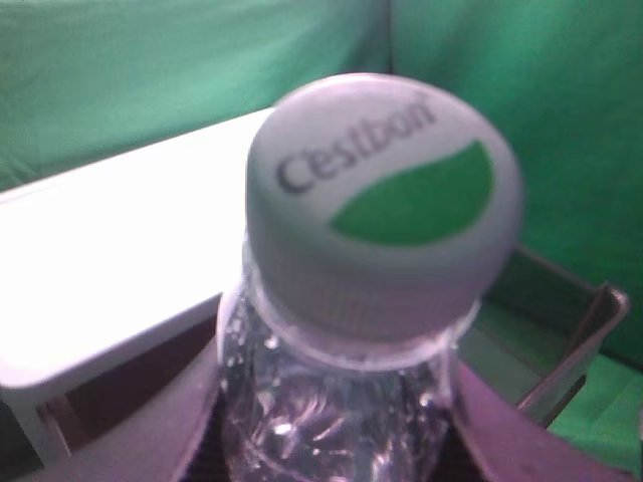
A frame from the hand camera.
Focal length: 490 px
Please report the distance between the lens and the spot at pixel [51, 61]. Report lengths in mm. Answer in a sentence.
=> The distance between the lens and the spot at pixel [51, 61] is 476 millimeters.
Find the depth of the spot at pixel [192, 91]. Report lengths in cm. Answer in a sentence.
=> The range from the camera to the spot at pixel [192, 91] is 58.3 centimeters.
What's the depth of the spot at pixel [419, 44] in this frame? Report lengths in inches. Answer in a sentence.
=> Measured from the camera, the spot at pixel [419, 44] is 28.9 inches away.
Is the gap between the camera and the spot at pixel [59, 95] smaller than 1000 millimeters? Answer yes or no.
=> yes
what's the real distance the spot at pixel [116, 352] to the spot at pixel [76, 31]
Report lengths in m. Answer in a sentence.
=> Taking depth into account, the spot at pixel [116, 352] and the spot at pixel [76, 31] are 0.335 meters apart.
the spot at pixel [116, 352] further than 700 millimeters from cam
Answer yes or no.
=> no
